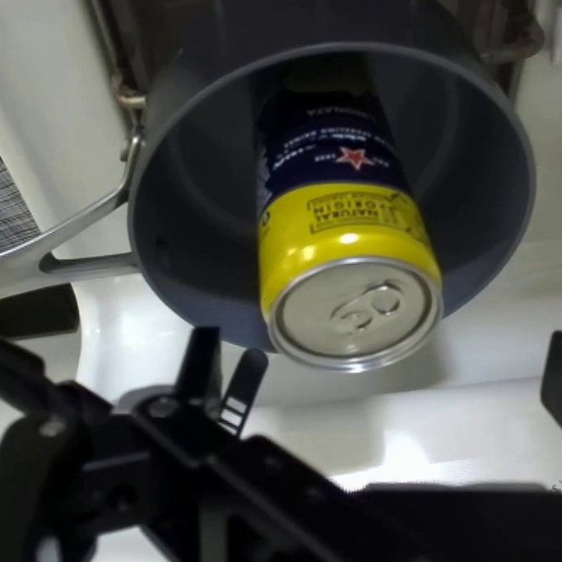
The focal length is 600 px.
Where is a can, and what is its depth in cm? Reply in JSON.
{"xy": [347, 220], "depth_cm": 17.0}
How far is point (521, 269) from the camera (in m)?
0.415
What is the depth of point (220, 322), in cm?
29.3
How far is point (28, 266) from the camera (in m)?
0.240
